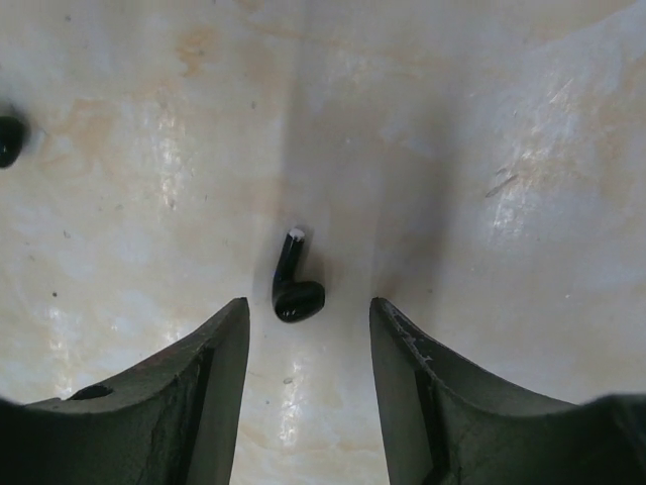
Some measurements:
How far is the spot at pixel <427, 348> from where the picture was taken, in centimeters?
around 9.9 cm
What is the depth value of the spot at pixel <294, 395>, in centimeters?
around 17.8 cm
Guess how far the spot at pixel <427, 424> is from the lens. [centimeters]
around 7.4 cm
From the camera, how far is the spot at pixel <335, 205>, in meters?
around 0.140 m
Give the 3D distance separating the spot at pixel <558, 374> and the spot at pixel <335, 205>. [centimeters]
around 9.6 cm
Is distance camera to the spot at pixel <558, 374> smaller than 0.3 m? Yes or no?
yes
